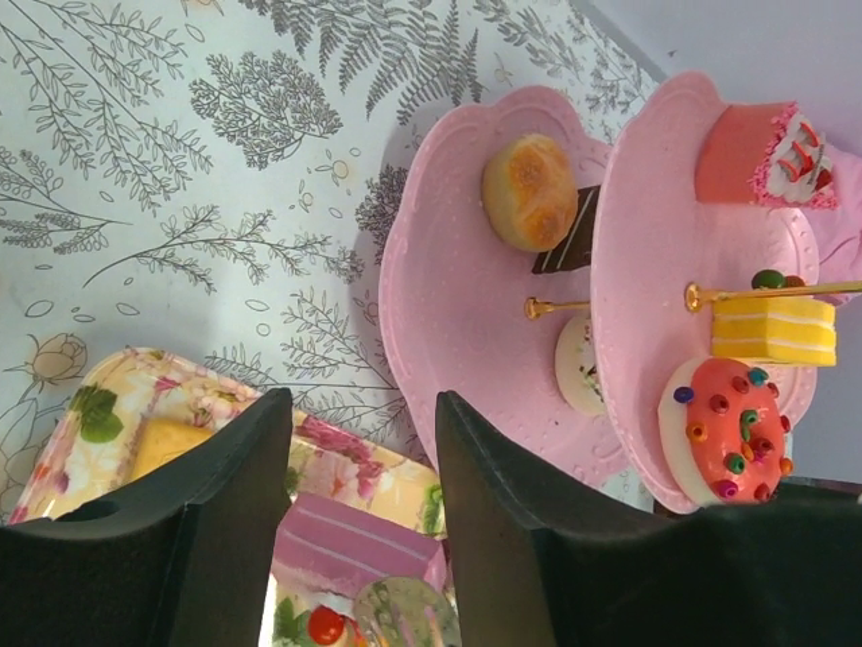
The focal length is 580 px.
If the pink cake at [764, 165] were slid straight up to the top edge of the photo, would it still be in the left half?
no
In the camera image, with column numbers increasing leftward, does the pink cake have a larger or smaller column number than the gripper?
smaller
